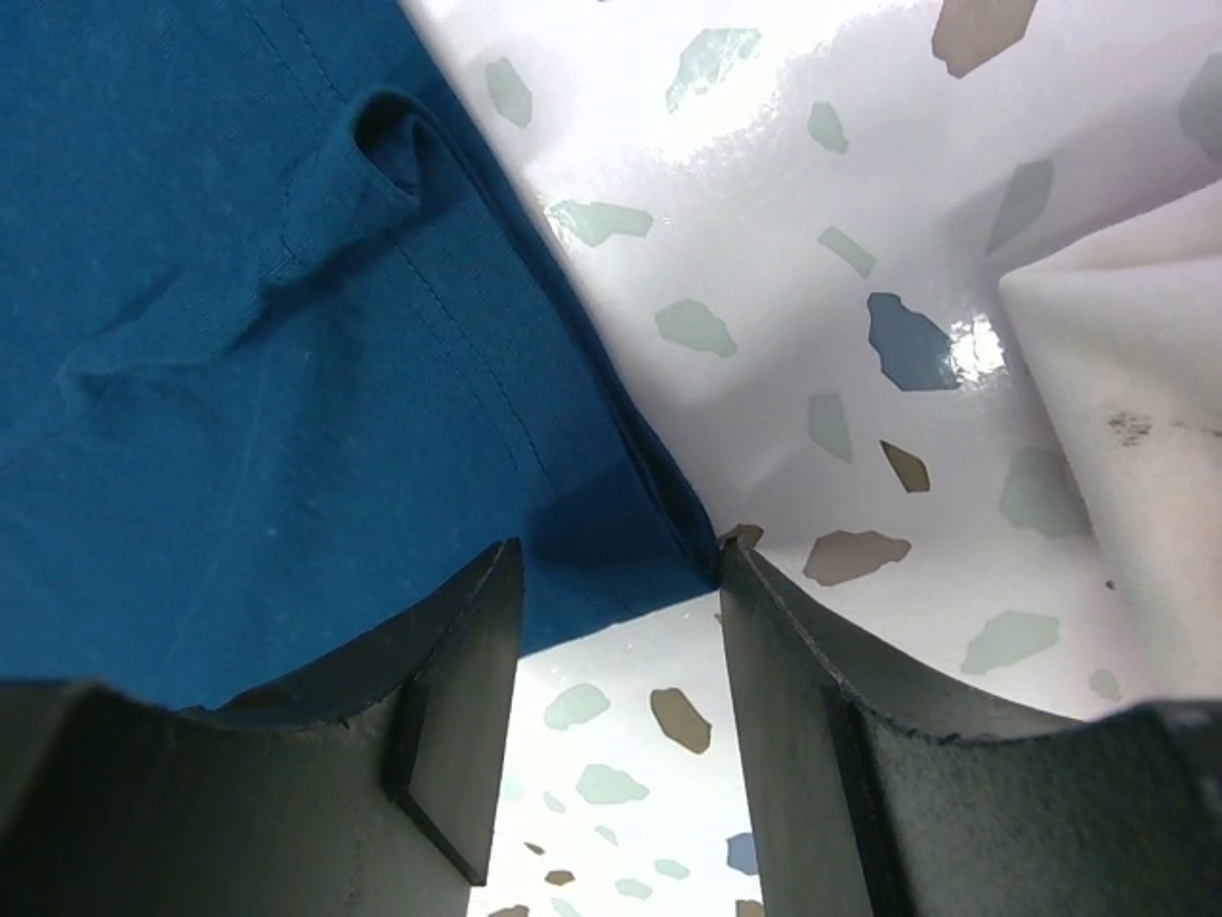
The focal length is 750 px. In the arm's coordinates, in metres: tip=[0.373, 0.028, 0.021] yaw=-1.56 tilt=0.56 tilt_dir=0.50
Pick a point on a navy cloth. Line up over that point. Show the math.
Navy cloth: pixel (308, 367)
Going straight down, the gripper lands at: (630, 542)
Offset right in the image ~ -0.071 m
Offset up in the image ~ 0.034 m
Image right, in the arm's axes = (cos(yaw), sin(yaw)) = (cos(-1.56), sin(-1.56)) = (0.011, -1.000)
Image up, in the arm's axes = (-sin(yaw), cos(yaw)) = (1.000, 0.011)
Move = offset right * image right + offset up * image up = -0.071 * (0.011, -1.000) + 0.034 * (1.000, 0.011) = (0.033, 0.071) m
Target = tip + move = (0.373, 0.028) + (0.033, 0.071) = (0.406, 0.099) m
Length of the move = sqrt(0.033**2 + 0.071**2) = 0.078 m
Lined up to begin with (within 0.02 m)? 0.078 >= 0.02, so no
